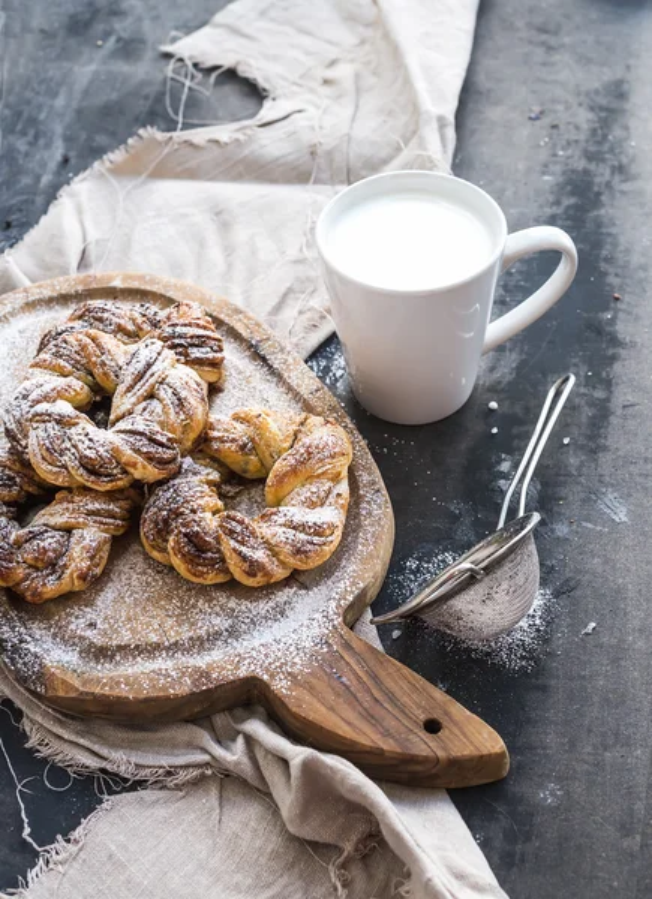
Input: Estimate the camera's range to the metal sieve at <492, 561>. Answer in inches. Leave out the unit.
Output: 28
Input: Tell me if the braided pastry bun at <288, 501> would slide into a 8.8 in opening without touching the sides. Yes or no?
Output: Yes
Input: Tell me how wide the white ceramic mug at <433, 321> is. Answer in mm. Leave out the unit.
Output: 106
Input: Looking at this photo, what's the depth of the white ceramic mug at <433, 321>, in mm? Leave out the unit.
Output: 778
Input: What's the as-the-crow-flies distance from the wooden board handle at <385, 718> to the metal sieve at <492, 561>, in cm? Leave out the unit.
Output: 8
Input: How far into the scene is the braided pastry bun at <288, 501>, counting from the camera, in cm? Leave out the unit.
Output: 76
